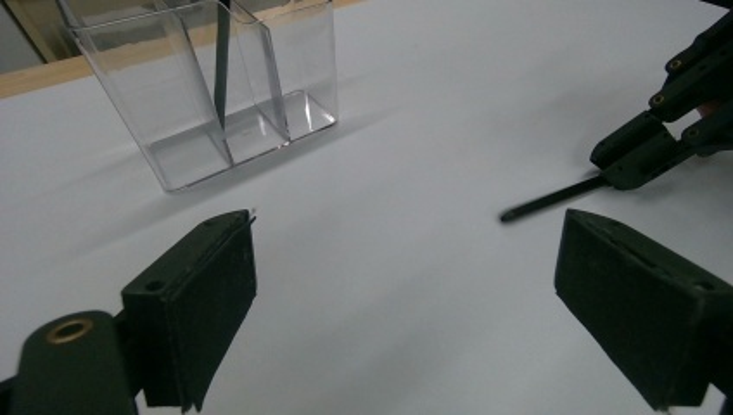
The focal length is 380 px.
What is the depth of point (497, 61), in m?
0.341
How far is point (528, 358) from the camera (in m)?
0.167
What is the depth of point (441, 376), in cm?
16.2
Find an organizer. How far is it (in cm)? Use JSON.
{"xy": [215, 73], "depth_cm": 19.9}
